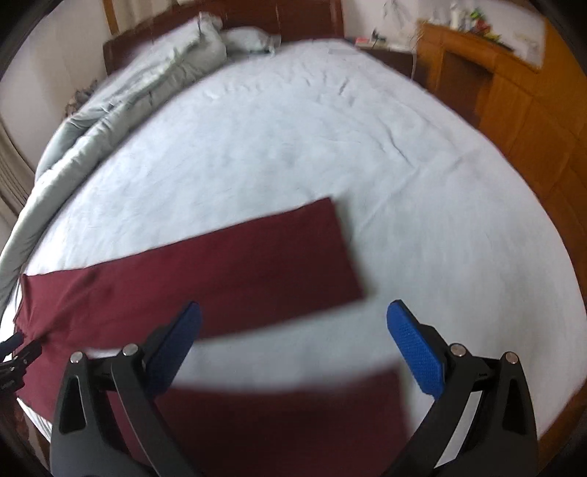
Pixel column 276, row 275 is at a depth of 24.0 cm.
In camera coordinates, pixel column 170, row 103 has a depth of 70.2 cm.
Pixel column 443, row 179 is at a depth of 28.3 cm.
